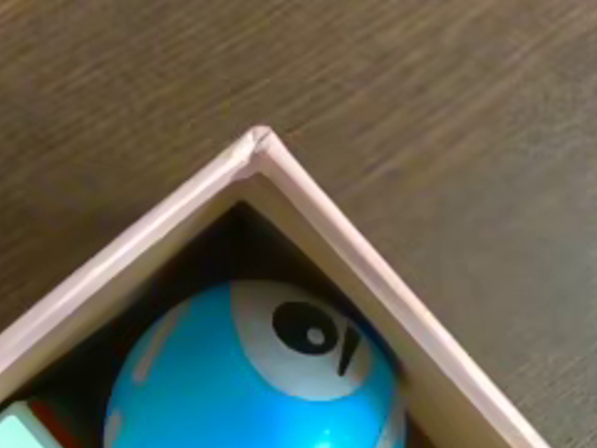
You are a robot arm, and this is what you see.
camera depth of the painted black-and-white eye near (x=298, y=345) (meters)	0.144
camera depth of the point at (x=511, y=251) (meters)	0.230
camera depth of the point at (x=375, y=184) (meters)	0.228
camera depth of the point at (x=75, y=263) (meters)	0.217
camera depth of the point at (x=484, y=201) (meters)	0.231
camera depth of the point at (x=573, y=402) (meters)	0.227
